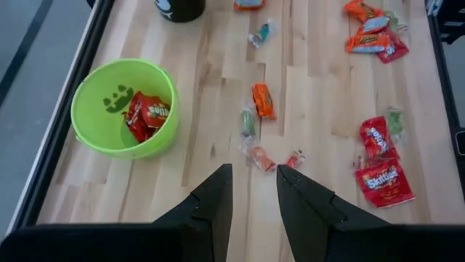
<question>how far left right up down to get on the red candy packet at 381,179
Give it in centimetres. Just the number. Positive means right and up.</question>
<answer>24.4, -15.7</answer>
<question>If the gripper moves 60 cm in the direction it points, is it still short of the red candy packet at 381,179, or not? Return a boolean.</question>
<answer>false</answer>
